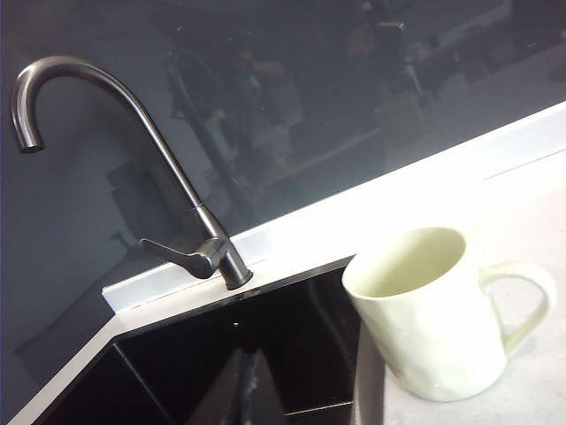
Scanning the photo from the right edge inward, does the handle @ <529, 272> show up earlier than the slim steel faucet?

Yes.

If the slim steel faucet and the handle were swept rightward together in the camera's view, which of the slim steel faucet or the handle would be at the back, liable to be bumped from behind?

The slim steel faucet.

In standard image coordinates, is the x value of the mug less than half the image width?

No.

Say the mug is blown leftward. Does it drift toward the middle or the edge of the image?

The middle.

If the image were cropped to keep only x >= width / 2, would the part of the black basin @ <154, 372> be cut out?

Yes.

